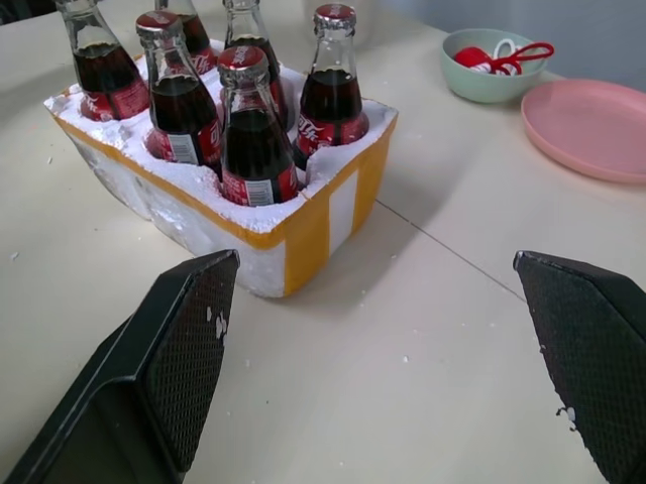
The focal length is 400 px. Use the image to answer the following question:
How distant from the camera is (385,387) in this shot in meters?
0.289

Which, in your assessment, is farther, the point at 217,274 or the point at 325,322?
the point at 325,322

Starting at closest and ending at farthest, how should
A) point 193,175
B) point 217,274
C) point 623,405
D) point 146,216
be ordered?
point 623,405 → point 217,274 → point 193,175 → point 146,216

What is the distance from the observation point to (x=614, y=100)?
50.0 centimetres

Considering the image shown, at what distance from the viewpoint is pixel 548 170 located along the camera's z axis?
0.444m

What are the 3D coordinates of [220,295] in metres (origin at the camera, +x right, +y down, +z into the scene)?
(-0.021, 0.013, 0.087)

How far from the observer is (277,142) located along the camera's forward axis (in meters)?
0.249

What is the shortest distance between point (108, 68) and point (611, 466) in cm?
36.4

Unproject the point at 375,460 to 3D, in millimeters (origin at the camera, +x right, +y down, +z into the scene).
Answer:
(38, 146, 259)

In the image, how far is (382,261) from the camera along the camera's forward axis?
0.359 metres

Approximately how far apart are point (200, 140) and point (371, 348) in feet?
0.662

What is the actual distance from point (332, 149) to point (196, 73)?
0.108 m

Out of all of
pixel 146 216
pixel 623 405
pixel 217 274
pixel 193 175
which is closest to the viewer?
pixel 623 405

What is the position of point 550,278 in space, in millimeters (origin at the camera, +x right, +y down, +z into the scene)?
(51, 9, 86)

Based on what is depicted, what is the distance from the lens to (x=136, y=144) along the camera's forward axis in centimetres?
29.9

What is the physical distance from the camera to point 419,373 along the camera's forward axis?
29.6 centimetres

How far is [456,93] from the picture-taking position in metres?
0.519

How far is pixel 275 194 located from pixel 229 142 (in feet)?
0.143

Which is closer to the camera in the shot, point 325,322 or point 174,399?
point 174,399

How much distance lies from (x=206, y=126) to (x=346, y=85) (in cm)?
10.4

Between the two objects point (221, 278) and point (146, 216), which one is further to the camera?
point (146, 216)

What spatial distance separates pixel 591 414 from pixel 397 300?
10.48 inches

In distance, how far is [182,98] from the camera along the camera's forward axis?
268mm
